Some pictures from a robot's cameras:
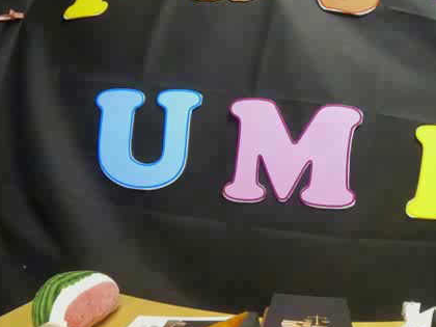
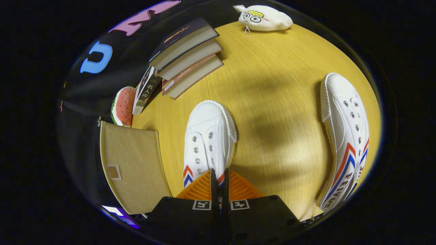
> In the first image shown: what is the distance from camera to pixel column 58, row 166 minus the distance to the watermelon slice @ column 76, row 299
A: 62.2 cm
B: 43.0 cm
B: 43.0 cm
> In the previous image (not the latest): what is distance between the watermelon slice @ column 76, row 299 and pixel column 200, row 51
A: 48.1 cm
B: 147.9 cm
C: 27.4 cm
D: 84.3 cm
D: 84.3 cm
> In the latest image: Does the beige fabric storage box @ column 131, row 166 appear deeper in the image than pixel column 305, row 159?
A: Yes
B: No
A: Yes
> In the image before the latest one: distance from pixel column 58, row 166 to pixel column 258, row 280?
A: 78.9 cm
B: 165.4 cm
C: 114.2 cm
A: 78.9 cm
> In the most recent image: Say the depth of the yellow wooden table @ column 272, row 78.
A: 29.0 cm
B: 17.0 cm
B: 17.0 cm
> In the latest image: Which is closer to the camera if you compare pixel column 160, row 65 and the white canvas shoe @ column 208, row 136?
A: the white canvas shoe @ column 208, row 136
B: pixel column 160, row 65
A: the white canvas shoe @ column 208, row 136
